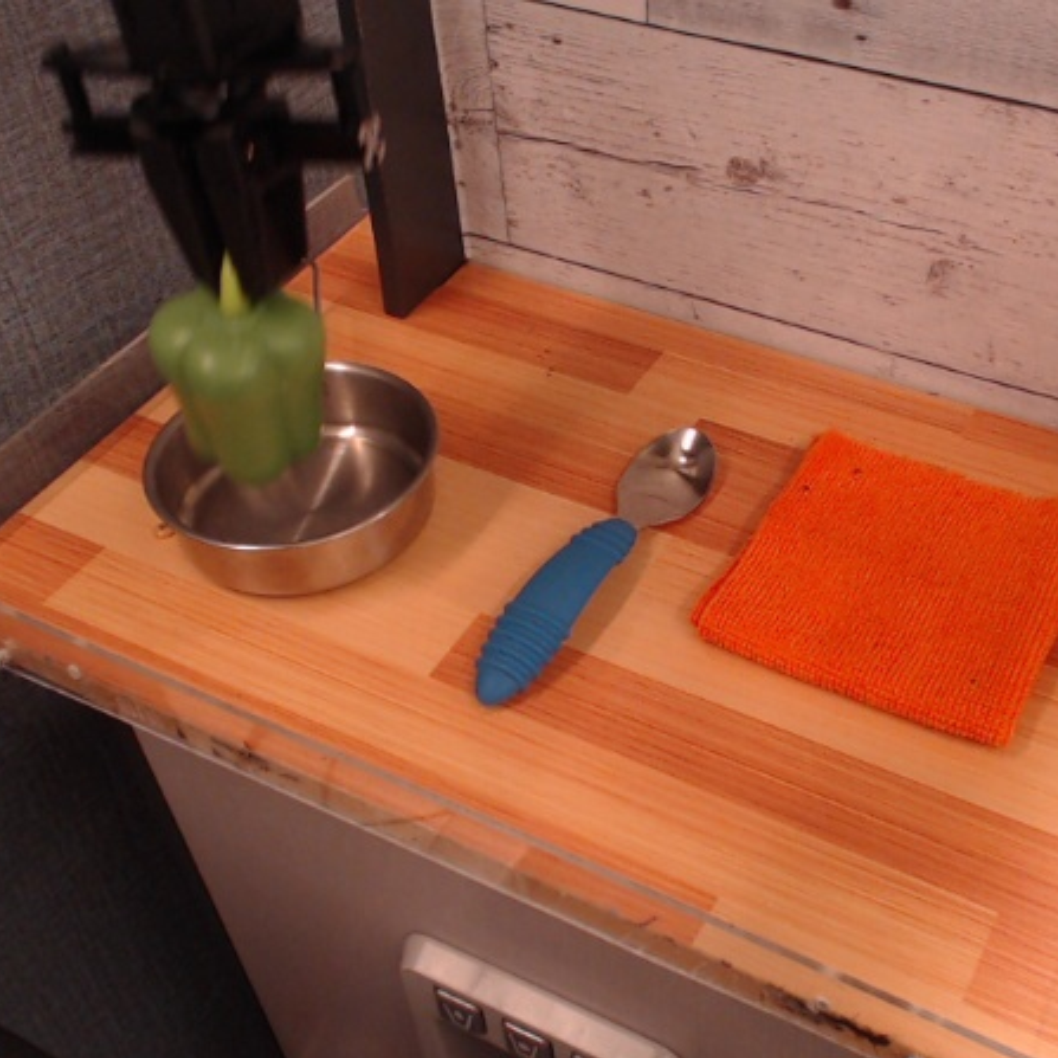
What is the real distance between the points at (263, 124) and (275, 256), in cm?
3.8
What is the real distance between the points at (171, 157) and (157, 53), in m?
0.029
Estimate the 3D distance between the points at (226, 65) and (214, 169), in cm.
2.9
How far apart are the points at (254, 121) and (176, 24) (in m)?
0.030
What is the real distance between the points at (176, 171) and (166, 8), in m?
0.046
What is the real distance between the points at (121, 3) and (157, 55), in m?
0.015
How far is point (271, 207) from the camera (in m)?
0.419
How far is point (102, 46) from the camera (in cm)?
41.3
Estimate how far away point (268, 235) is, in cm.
41.0
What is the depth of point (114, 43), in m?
0.413
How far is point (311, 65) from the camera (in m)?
0.379
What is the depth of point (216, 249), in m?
0.426
